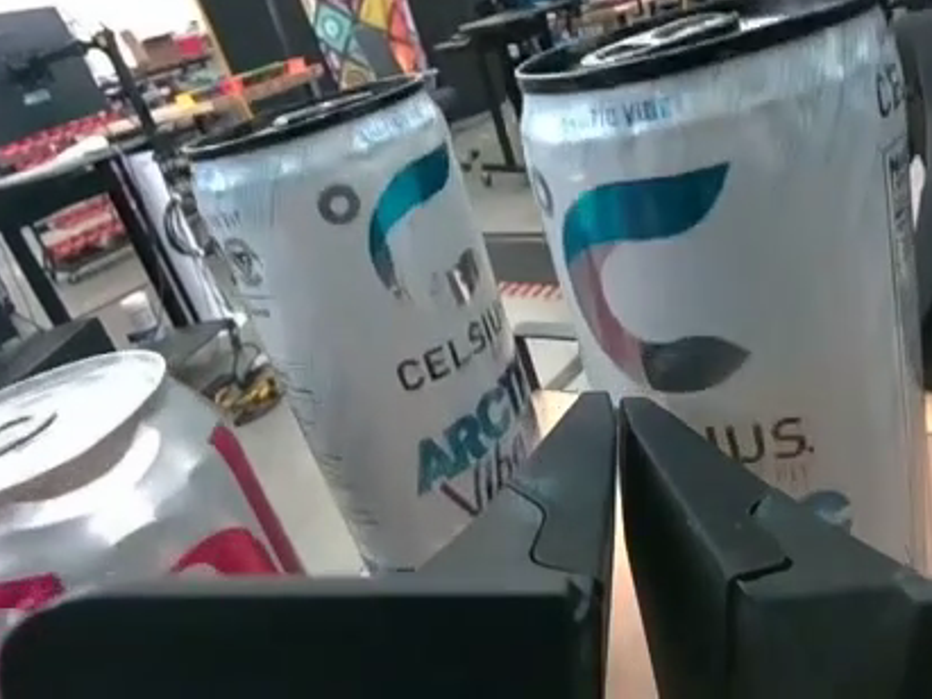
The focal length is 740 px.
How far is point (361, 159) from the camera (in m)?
0.142
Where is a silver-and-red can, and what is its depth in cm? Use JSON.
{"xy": [75, 486], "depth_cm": 11.2}
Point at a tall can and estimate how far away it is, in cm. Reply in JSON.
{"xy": [715, 119], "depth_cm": 9.0}
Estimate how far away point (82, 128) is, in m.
2.807
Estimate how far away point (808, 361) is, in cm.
10.2
